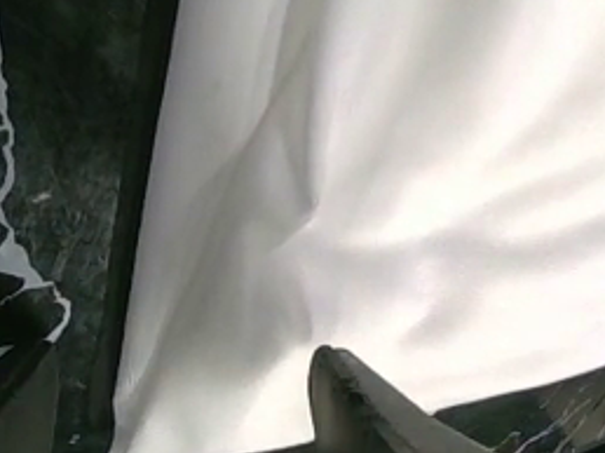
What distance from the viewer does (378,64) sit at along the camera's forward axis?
0.126 meters

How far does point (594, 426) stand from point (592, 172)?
0.610 ft

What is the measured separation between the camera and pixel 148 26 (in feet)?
0.366

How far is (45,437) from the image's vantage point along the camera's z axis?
15.1 cm

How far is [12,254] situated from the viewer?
12.7 cm

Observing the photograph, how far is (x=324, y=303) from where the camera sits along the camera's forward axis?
156 mm

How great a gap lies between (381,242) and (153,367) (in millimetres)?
43

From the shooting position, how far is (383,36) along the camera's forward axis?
0.402 ft

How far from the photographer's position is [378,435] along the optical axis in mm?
105

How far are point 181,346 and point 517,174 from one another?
0.063 m

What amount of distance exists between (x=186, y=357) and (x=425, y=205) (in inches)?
1.85

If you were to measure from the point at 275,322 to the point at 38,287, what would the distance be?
40 mm

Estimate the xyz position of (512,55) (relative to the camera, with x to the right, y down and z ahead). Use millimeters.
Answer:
(29, -24, 132)

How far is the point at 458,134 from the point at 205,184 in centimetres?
4.0

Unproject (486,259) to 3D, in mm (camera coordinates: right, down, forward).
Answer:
(33, 6, 172)

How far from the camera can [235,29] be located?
0.370 feet

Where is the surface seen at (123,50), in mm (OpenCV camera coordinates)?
(-22, -22, 112)

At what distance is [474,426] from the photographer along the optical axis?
10.63 inches
